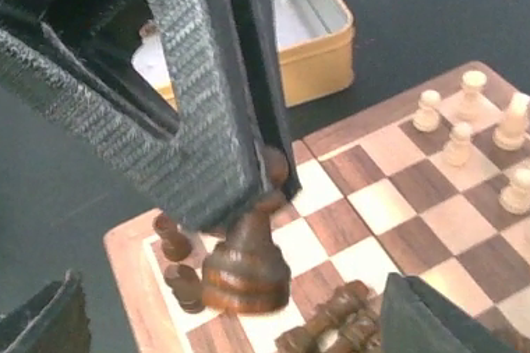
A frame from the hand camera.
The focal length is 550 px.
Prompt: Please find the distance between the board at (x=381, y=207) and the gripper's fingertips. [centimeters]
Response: 24.3 cm.

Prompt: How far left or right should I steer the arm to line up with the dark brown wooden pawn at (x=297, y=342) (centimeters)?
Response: Right 3.3 cm.

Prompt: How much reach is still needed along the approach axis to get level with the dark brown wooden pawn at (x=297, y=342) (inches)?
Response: 4.6 in.

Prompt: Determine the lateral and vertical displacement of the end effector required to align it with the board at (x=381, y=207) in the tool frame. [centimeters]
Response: Right 8.9 cm; down 11.5 cm.

